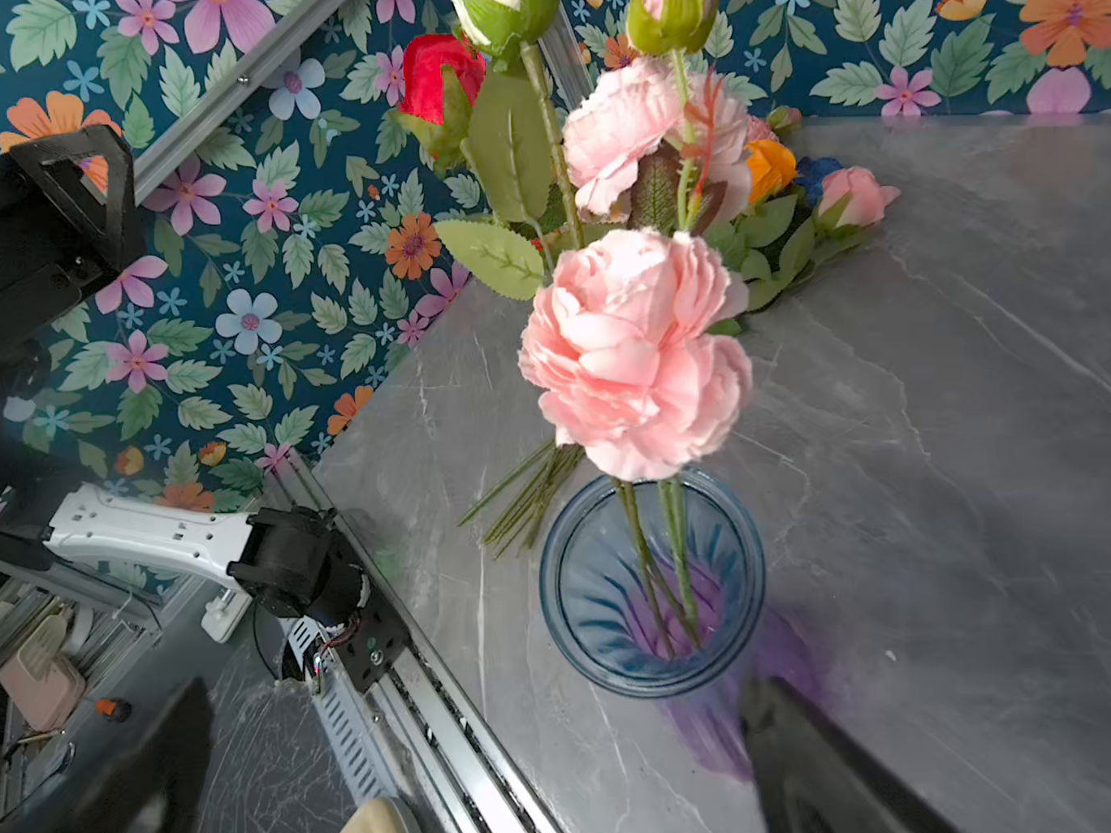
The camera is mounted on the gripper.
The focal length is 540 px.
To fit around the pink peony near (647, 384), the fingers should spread 6.5 centimeters.
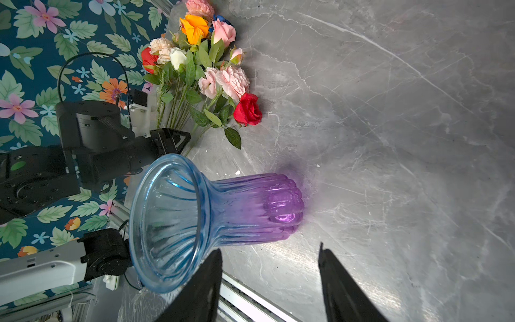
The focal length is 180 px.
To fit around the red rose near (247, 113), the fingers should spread 5.4 centimeters.
